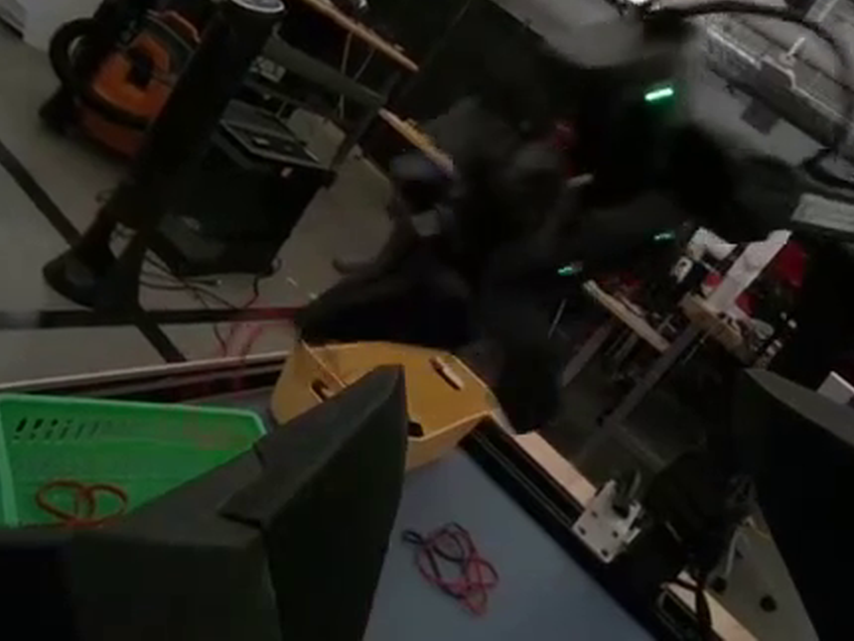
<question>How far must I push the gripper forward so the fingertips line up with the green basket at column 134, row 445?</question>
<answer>23.5 cm.</answer>
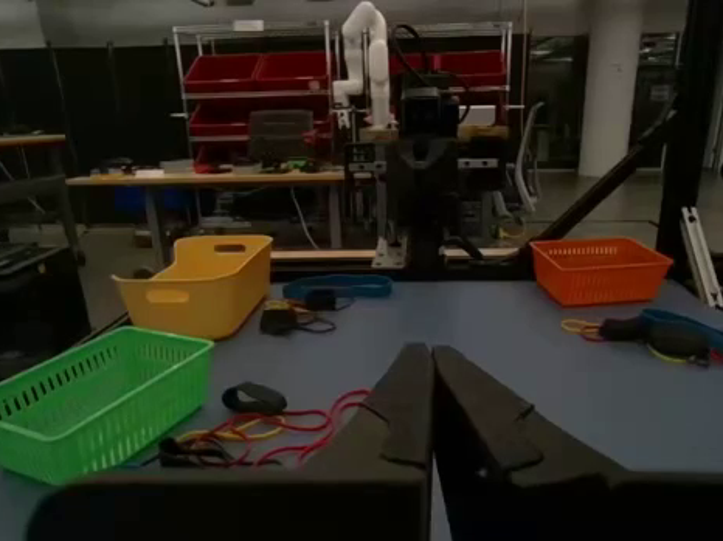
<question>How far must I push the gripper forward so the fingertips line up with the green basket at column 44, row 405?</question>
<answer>25.0 cm.</answer>
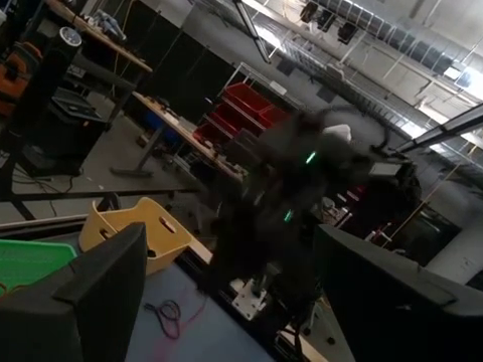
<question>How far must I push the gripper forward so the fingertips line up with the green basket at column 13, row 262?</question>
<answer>23.9 cm.</answer>
